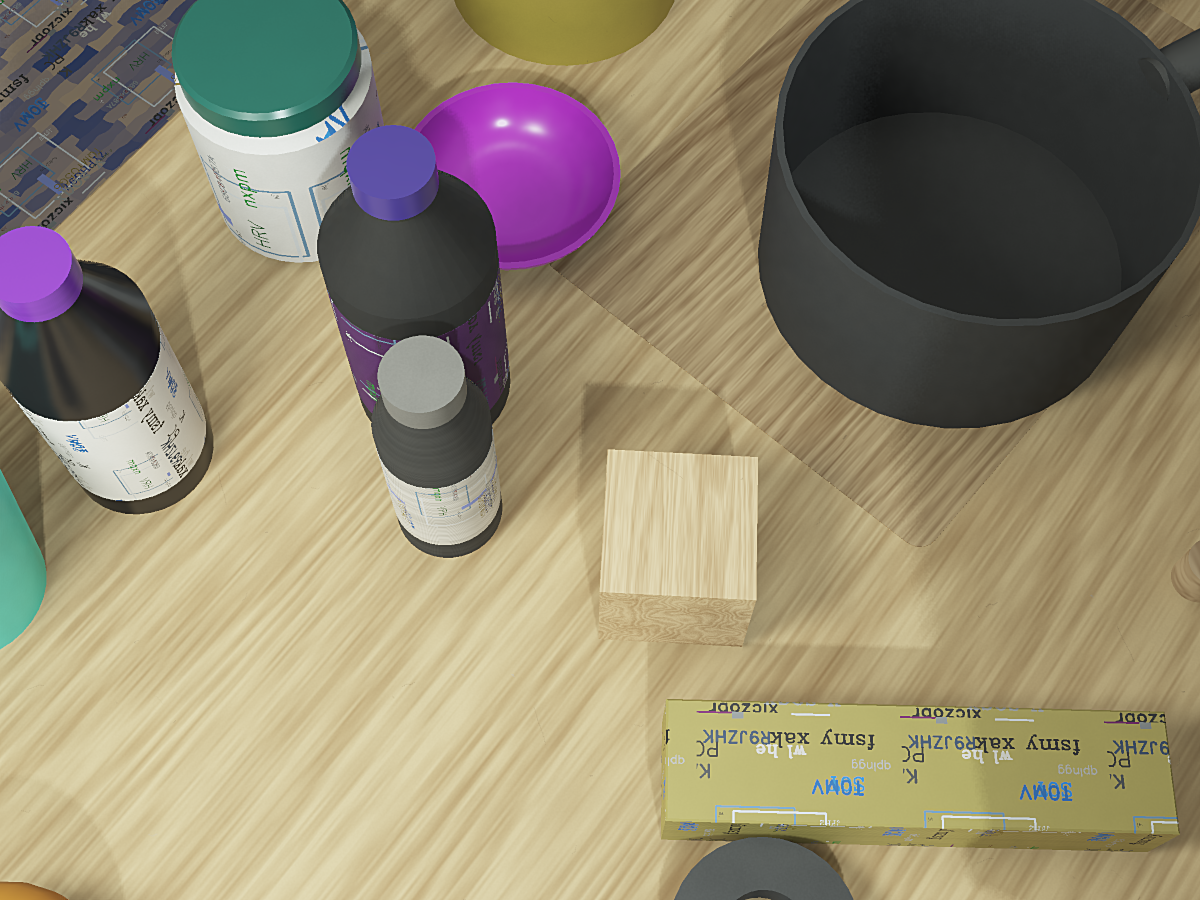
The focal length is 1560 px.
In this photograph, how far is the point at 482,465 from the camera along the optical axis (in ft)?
1.899

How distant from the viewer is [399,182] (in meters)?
0.521

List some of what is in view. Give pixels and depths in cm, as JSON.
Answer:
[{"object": "jar", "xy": [274, 112], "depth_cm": 60.1}, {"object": "bowl", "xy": [529, 166], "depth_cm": 71.5}]

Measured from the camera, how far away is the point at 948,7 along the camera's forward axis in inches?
26.17

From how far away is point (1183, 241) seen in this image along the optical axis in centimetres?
59.4

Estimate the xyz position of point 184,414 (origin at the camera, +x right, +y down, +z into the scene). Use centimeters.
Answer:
(-16.4, -1.4, 61.5)

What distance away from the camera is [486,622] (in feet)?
2.064

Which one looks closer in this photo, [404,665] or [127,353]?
[127,353]

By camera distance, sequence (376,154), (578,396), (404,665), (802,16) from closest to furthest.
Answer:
(376,154) → (404,665) → (578,396) → (802,16)

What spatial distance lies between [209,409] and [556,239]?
169 mm

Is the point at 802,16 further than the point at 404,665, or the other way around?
the point at 802,16

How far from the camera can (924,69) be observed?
27.59 inches

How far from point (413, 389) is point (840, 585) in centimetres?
20.6

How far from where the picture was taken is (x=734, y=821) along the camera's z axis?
56.0cm

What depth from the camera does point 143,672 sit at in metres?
0.620

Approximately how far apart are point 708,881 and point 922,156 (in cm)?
34.7

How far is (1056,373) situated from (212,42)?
0.362 meters

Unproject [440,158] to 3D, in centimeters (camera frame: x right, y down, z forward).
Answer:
(-7.3, -13.3, 70.9)
